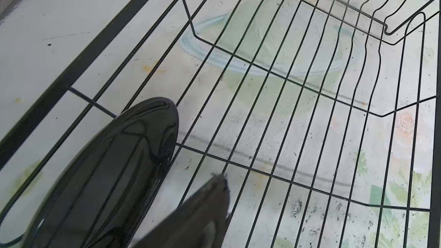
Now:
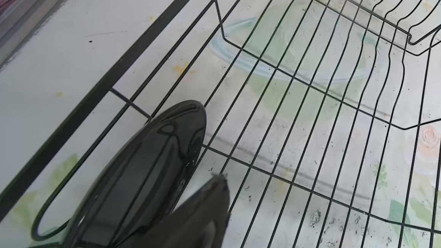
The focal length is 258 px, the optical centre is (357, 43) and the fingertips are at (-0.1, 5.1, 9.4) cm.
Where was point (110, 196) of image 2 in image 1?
[80, 200]
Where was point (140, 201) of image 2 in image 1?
[112, 203]
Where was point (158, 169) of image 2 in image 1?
[130, 170]
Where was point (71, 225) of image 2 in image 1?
[29, 231]
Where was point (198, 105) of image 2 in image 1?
[168, 102]
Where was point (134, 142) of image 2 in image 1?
[97, 142]
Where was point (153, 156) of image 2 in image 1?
[124, 158]
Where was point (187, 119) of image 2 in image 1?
[156, 116]
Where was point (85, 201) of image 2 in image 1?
[42, 206]
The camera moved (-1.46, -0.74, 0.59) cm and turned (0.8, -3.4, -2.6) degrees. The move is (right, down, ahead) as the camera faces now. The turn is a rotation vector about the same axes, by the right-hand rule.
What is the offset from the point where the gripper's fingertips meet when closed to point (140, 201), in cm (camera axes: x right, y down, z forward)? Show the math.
Match in image 1: (112, 203)
Lens distortion: small
Corrected for the turn = (112, 203) rotated by (-0.8, 3.4, 2.6) degrees = (131, 189)
Shift in y = 189 - 201 = -12 px
Pixels from centre = 189 - 43 = 146 px
Depth = (focal length * move down - pixels from centre * move ahead) / shift = (258 * (-0.74) - 146 * 0.59) / (-12) = (-190.92 - 86.14) / (-12) = -277.06 / (-12) = 23.1 cm
Right of the camera: about -19.4 cm
Down from the camera: about 13.3 cm
Offset = (right, down, depth) - fingertips = (-19.4, 13.3, 23.1) - (-0.1, 5.1, 9.4) = (-19.3, 8.2, 13.7) cm
Between the fingers? no
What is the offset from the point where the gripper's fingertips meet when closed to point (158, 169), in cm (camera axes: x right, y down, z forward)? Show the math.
Match in image 1: (130, 170)
Lens distortion: small, but non-square pixels can throw off triangulation
Estimated depth: about 23.4 cm
Right of the camera: about -18.0 cm
Down from the camera: about 10.7 cm
Offset = (right, down, depth) - fingertips = (-18.0, 10.7, 23.4) - (-0.1, 5.1, 9.4) = (-17.9, 5.6, 14.0) cm
Between the fingers? no
